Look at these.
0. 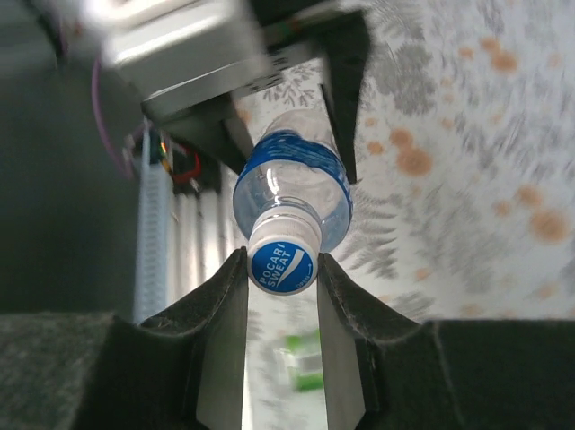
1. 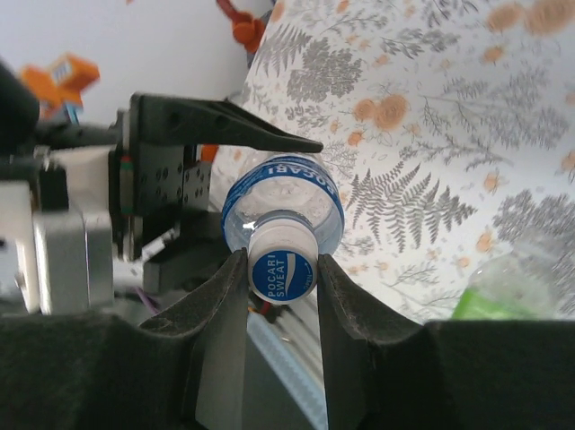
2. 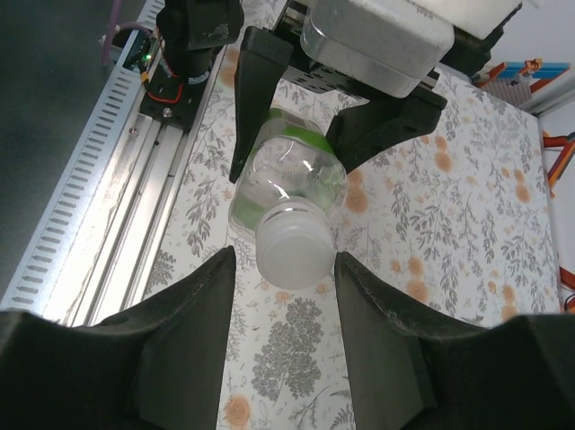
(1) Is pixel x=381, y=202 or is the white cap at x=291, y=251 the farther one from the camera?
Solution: pixel x=381, y=202
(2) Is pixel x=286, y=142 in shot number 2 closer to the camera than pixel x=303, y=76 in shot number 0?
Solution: yes
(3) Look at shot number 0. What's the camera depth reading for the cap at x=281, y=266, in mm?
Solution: 123
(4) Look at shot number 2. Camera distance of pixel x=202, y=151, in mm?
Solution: 485
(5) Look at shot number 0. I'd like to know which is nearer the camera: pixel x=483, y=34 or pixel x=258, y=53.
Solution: pixel x=258, y=53
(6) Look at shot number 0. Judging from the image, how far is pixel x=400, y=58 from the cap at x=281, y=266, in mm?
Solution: 530
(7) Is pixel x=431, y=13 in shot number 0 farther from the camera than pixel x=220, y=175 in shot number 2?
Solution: yes
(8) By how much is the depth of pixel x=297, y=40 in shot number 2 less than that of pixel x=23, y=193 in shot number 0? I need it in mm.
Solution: 375
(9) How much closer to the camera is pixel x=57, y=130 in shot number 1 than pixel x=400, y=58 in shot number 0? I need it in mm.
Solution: 343
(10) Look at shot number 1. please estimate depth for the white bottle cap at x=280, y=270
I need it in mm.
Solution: 138
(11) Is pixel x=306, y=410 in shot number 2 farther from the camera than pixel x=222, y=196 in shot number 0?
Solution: no
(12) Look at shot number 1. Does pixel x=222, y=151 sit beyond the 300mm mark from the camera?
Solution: yes
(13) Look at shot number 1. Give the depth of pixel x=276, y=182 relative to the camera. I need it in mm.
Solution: 173
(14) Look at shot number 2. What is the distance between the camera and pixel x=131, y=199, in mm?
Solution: 432
